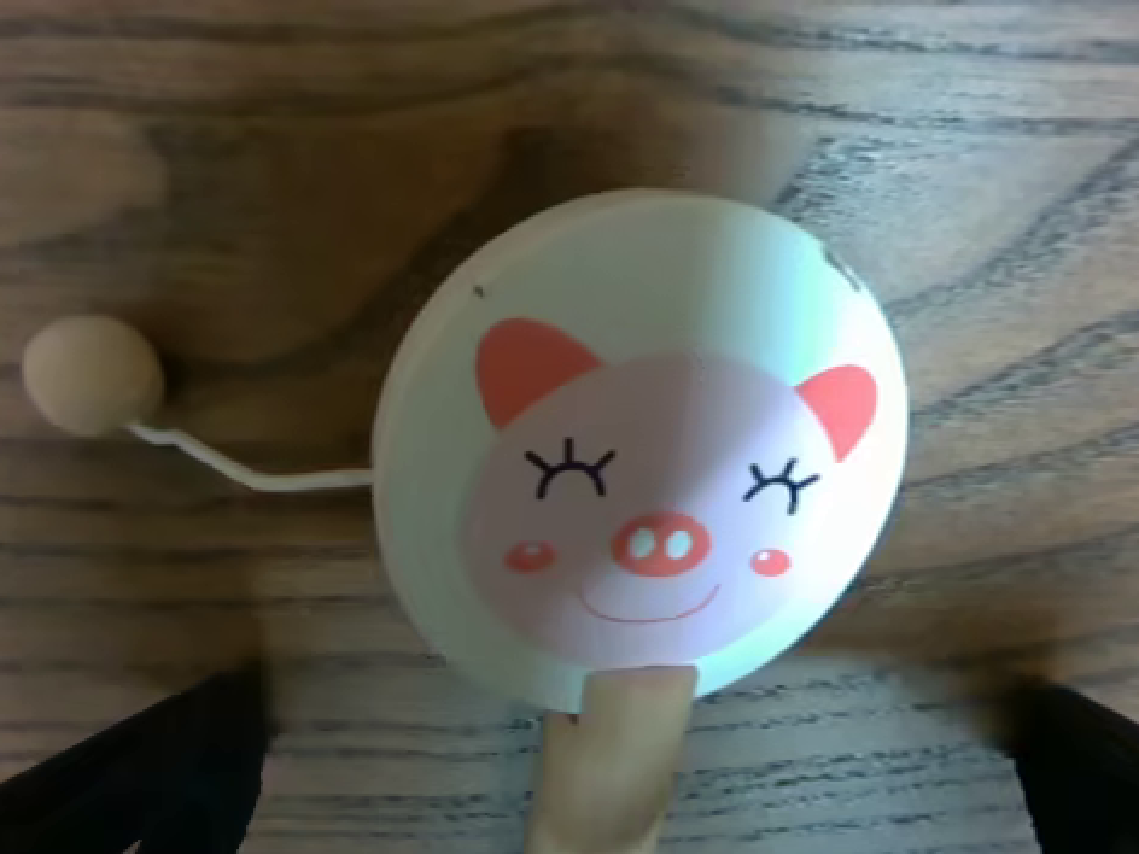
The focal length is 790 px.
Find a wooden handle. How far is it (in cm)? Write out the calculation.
Position in the image: (604, 785)
Edge pixels: (544, 757), (671, 778)
Size in pixels = √((671 − 544)² + (778 − 757)²) = 129 px
Real size ≈ 1.4 cm
Depth = focal length × real size / size in pixels = 790 × 1.4 / 129 = 8.6 cm
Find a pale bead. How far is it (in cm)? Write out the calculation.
Position in the image: (90, 377)
Edge pixels: (67, 316), (114, 427)
Size in pixels = √((114 − 67)² + (427 − 316)²) = 121 px
Real size ≈ 1.2 cm
Depth = focal length × real size / size in pixels = 790 × 1.2 / 121 = 7.8 cm
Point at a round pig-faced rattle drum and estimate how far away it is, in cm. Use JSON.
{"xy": [645, 447], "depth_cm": 6.8}
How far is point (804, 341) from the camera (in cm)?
6.7
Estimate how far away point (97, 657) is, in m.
0.10
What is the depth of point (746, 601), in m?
0.08
